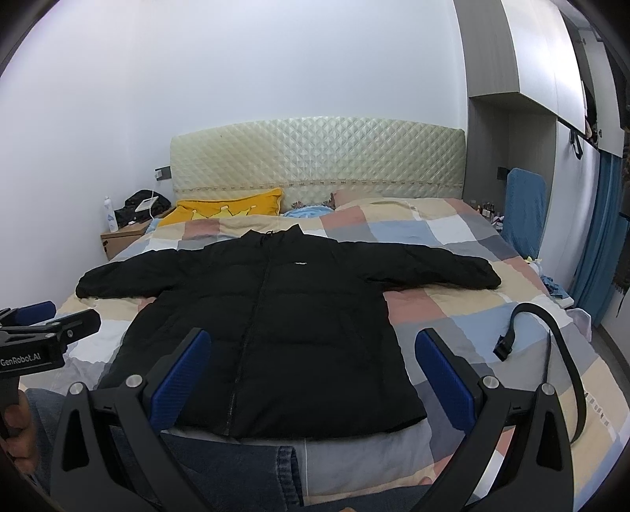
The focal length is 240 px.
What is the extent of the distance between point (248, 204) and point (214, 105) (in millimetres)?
698

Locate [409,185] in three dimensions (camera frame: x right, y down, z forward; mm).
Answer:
(533, -405, 1212)

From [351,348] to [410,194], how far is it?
1.088m

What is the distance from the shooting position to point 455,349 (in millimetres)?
410

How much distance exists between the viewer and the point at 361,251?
69.6 cm

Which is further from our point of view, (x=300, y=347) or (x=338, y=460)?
(x=300, y=347)

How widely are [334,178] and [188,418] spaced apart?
121.0cm

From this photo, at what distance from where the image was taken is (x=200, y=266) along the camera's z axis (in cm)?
67.8

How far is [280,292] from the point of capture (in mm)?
557

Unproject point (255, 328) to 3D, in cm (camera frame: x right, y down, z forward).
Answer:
(-10.6, 12.9, 43.6)

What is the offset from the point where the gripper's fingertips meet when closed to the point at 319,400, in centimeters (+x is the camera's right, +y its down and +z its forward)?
(1.0, 15.8, 16.6)

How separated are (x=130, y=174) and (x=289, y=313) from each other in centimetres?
170.4

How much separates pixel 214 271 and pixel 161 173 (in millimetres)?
1183

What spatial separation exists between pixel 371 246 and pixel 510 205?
0.781 metres

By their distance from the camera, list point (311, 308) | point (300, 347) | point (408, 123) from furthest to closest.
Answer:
point (408, 123)
point (311, 308)
point (300, 347)

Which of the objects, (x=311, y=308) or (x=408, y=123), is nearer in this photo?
(x=311, y=308)

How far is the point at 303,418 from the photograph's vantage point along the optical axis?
0.271m

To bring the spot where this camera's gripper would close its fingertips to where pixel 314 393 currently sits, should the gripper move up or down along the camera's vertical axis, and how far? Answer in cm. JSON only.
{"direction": "down", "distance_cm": 15.3}

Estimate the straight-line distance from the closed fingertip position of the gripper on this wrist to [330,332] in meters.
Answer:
0.322

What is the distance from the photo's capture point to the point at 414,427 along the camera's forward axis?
27.0cm

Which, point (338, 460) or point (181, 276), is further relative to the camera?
point (181, 276)

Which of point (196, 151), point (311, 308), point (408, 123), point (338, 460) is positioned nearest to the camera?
point (338, 460)

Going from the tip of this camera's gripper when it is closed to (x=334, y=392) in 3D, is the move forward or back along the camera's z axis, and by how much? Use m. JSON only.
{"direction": "forward", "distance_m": 0.180}

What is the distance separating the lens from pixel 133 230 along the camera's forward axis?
109.3cm

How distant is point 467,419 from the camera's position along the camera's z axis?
0.056 metres

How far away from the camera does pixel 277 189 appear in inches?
48.63

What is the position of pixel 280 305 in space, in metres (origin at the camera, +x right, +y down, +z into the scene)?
(-0.066, 0.096, 0.506)
